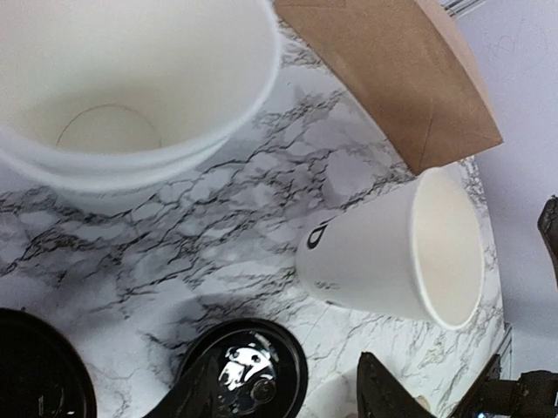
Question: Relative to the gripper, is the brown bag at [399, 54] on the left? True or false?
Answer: False.

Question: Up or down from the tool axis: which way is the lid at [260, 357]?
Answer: Down.

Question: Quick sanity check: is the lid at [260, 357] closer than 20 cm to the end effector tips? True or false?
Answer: True.

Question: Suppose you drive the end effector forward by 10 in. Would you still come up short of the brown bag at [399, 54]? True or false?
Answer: False.

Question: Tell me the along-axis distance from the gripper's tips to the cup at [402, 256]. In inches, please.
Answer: 1.6 in.

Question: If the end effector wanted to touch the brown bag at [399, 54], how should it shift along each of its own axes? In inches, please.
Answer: 4.3 in right / 5.0 in up / 8.6 in forward.

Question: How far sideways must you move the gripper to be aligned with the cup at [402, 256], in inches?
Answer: 2.0 in right.

